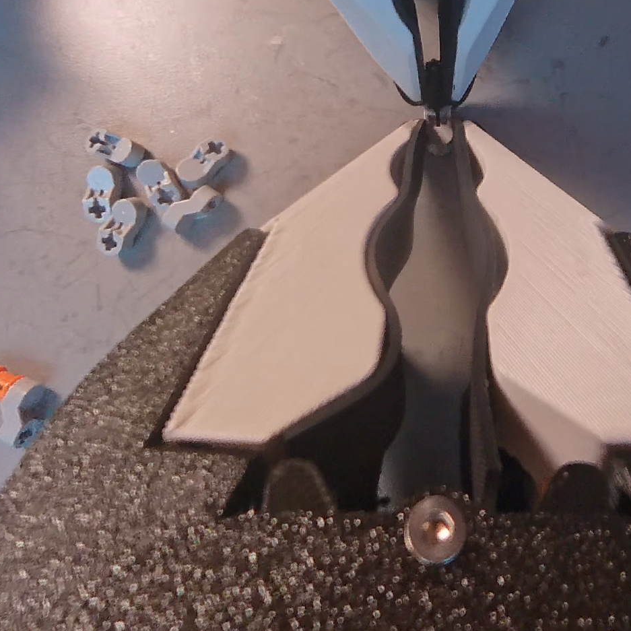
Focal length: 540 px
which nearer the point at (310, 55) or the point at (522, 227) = The point at (522, 227).
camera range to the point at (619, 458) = 6.2 cm.
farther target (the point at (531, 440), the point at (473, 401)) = The point at (473, 401).
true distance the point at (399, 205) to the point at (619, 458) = 5.8 cm.
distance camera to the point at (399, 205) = 10.1 cm.
